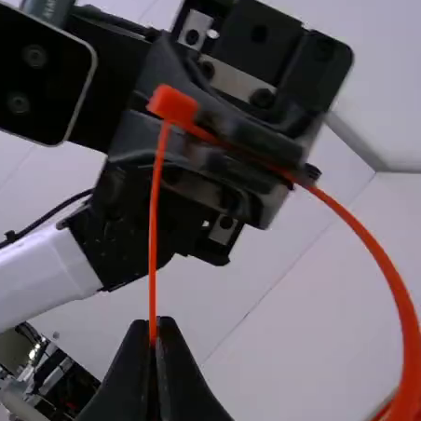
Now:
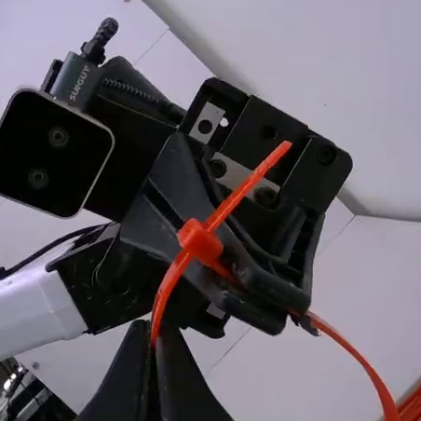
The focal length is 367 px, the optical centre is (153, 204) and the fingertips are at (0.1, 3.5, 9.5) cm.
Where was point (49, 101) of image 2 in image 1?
[20, 14]
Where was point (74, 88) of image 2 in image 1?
[47, 3]
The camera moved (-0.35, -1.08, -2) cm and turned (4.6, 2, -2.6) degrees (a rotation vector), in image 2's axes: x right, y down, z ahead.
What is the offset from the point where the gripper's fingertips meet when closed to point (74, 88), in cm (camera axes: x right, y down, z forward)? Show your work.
Same point in image 1: (47, 3)
Lens distortion: small
Without the rotation = (47, 3) rotated by (-4.6, -2, 2.6) degrees = (46, 33)
Disparity in y = 33 - 88 = -55 px
Pixels from centre = 33 - 204 = -171 px
Depth = (focal length * move down - pixels from centre * move ahead) / disparity = (367 * (-1.08) - (-171) * (-2)) / (-55) = (-396.36 - 342) / (-55) = -738.36 / (-55) = 13.4 cm
Right of the camera = (x - centre x) * depth / focal length = (74 - 153) * 13.4 / 367 = -2.9 cm
Down from the camera = (y - centre y) * depth / focal length = (88 - 204) * 13.4 / 367 = -4.2 cm
Offset = (right, down, depth) - fingertips = (-2.9, -4.2, 13.4) - (0.1, 3.5, 9.5) = (-3.0, -7.7, 3.9) cm
If I closed now, would that point be between the fingertips? no
